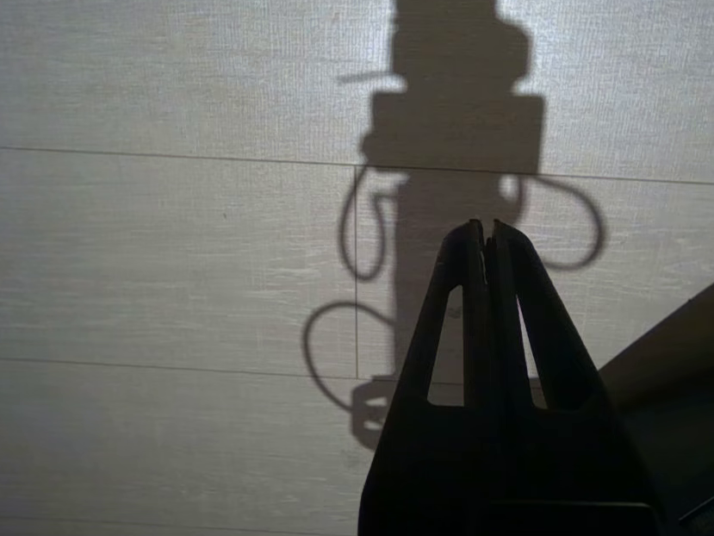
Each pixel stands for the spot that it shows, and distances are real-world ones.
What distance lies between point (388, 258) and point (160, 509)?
14.90 inches

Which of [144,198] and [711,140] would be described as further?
[144,198]

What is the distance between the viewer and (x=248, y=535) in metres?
0.61

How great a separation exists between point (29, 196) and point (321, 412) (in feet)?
1.00

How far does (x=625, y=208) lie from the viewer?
417 millimetres

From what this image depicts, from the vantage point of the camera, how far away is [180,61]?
429 mm

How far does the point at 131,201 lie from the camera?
47.9 cm

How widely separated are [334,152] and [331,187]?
0.03m

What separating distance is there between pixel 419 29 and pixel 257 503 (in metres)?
0.48

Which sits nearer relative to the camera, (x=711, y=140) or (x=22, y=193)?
(x=711, y=140)

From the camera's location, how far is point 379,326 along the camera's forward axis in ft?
1.61

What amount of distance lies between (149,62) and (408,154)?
7.91 inches

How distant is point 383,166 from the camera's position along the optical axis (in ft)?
1.43

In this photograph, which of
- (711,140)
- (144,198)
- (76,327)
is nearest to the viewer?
(711,140)

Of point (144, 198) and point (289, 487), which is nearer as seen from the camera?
point (144, 198)

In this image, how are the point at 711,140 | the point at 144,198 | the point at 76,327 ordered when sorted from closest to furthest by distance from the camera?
the point at 711,140 < the point at 144,198 < the point at 76,327

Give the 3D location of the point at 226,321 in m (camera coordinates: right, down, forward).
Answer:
(-0.111, 0.047, 0.511)

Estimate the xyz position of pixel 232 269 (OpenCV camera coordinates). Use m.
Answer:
(-0.102, 0.001, 0.490)

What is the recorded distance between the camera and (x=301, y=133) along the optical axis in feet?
1.43

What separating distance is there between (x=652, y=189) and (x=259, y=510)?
0.49m

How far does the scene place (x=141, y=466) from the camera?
1.952ft

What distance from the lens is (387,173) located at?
437 millimetres

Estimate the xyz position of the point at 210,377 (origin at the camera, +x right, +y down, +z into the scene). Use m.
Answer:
(-0.131, 0.099, 0.537)
